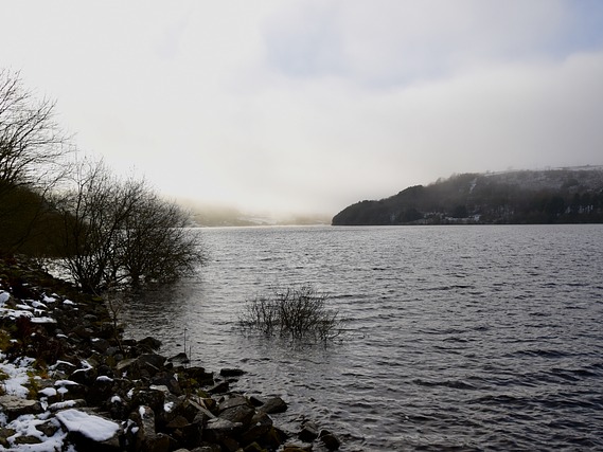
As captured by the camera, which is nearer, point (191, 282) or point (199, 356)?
point (199, 356)

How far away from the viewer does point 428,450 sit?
35.0 ft

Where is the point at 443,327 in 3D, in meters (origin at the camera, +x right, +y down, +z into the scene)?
(7.64, 5.49, 22.88)

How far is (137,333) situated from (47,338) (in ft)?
33.1

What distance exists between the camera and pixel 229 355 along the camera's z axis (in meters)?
18.4

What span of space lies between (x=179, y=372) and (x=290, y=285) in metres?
23.1

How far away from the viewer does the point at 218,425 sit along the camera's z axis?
9.69m

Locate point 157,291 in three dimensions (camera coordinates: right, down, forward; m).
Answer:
(-11.98, 5.47, 34.51)

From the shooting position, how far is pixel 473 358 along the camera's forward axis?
58.3ft

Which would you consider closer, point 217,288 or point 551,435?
point 551,435

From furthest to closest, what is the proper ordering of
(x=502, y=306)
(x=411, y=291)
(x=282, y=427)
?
1. (x=411, y=291)
2. (x=502, y=306)
3. (x=282, y=427)

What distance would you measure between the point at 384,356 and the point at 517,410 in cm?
598

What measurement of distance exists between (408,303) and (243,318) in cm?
1201

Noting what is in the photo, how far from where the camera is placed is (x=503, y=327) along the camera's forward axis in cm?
2273

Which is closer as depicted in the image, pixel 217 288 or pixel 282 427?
pixel 282 427

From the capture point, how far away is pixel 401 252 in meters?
74.7

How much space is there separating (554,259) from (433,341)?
143 feet

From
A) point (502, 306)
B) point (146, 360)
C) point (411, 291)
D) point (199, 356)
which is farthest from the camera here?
point (411, 291)

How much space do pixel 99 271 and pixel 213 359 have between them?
1676cm

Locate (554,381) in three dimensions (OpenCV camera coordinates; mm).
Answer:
(9040, 5573, 15302)

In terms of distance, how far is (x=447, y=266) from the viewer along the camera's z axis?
5210 centimetres

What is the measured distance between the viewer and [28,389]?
810cm

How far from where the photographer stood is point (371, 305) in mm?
29056
